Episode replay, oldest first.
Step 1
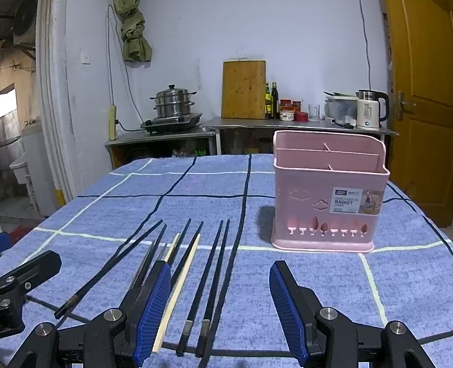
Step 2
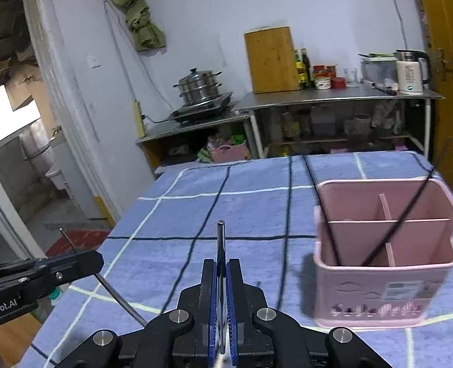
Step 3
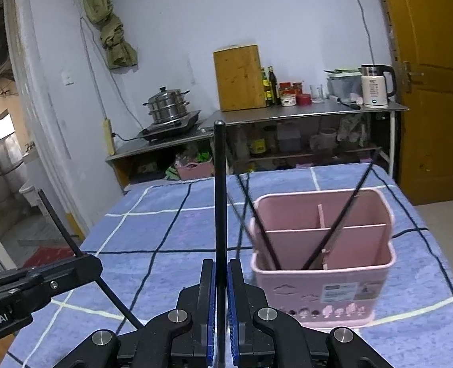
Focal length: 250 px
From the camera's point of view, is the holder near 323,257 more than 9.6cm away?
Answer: Yes
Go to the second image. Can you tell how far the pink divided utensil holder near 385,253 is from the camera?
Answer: 19.1cm
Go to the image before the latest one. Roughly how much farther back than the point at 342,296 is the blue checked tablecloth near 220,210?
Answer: 29.9cm
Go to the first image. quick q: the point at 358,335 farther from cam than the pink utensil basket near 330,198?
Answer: No
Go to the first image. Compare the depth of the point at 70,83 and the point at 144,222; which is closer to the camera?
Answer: The point at 144,222
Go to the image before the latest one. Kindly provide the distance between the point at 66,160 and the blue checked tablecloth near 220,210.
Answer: 174.4cm
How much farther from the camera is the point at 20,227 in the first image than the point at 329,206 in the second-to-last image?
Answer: 143.0cm
